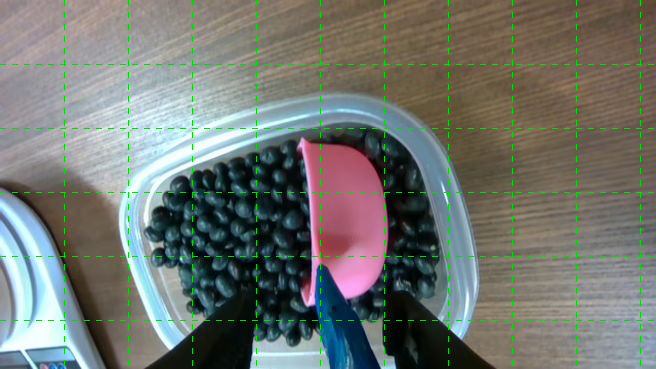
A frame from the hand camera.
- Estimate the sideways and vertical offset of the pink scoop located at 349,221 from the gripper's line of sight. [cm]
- right 0.9 cm, then up 0.3 cm
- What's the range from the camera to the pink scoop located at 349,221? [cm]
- 13.0 cm
